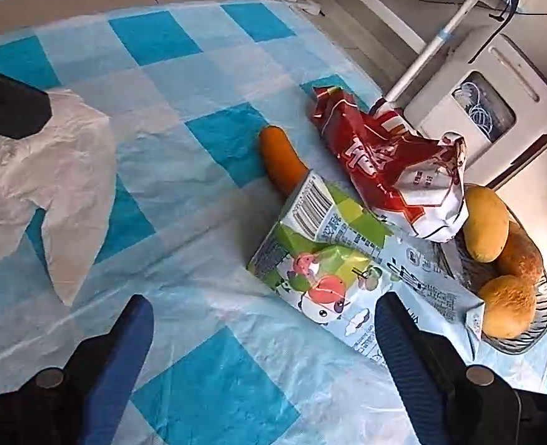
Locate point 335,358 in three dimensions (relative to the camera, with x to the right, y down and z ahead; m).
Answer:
(0.031, 0.069, 0.184)

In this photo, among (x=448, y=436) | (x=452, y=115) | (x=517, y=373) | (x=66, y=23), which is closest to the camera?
(x=448, y=436)

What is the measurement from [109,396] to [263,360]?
0.331ft

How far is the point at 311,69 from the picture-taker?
0.31 m

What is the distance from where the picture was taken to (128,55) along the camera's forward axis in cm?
22.7

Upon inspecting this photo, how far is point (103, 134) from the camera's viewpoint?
0.19 metres

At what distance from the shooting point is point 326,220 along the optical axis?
0.18 meters

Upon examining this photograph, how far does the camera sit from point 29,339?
12.6 centimetres

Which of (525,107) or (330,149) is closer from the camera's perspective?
(330,149)

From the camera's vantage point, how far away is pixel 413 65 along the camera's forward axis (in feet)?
3.54

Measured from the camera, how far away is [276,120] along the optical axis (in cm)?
25.7

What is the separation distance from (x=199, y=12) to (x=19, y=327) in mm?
275

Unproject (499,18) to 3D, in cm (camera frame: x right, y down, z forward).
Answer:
(61.8, -54.3, 80.1)

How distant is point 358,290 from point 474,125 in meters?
1.05

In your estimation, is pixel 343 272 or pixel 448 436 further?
pixel 343 272

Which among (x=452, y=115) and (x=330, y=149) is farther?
(x=452, y=115)

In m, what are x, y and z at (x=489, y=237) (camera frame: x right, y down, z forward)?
(0.166, 0.013, 0.261)

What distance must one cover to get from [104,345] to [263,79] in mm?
238

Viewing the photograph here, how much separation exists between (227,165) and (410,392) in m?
0.16

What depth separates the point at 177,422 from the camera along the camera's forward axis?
0.14 meters

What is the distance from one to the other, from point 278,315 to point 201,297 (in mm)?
39

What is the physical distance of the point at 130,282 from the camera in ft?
0.52

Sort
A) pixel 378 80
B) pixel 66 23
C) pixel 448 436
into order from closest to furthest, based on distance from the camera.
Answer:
pixel 448 436 < pixel 66 23 < pixel 378 80
